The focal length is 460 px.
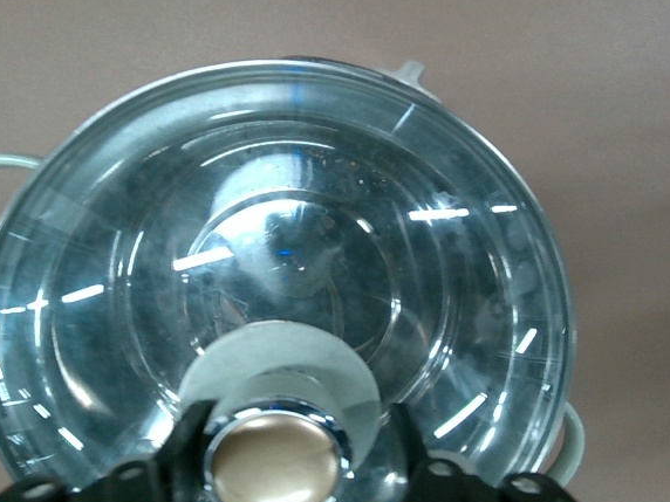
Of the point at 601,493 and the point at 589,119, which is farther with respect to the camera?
the point at 601,493

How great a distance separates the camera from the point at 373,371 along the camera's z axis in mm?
256

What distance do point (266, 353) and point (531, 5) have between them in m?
0.28

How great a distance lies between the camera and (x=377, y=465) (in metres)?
0.23

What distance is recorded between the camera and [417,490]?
10.4cm

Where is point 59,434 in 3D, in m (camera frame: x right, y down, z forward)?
(-0.123, 0.082, 0.199)

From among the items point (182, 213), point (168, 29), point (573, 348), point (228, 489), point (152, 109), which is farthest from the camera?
point (168, 29)

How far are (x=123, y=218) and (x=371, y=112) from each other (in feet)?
0.38

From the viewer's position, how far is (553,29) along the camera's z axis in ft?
0.97

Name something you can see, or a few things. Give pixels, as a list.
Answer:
- glass lid [273, 282]

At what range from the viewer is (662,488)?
1.240 feet

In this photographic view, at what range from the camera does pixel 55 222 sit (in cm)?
17.7

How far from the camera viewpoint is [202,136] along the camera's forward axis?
7.19 inches

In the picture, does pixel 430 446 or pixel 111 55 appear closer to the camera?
pixel 430 446

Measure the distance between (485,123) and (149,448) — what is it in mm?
281

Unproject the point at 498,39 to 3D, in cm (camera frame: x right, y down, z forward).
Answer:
(10.6, -13.7, 29.4)

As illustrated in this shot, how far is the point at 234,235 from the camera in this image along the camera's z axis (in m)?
0.23

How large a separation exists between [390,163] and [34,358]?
0.578 feet
